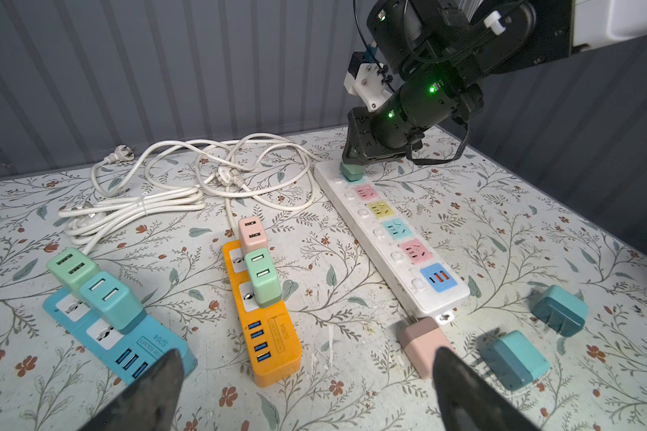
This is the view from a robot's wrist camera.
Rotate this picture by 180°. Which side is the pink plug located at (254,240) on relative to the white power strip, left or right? right
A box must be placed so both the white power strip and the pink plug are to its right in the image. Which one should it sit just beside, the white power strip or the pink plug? the pink plug
